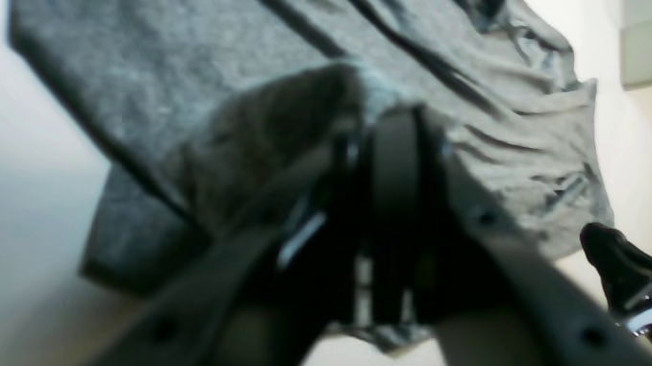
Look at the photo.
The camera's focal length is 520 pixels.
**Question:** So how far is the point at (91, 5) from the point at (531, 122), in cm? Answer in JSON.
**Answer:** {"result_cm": 46.6}

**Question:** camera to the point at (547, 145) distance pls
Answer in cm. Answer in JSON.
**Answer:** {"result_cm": 59.4}

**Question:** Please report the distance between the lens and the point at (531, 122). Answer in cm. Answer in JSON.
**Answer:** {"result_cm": 57.6}

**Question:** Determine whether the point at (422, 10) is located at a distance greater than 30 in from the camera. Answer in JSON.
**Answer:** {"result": false}

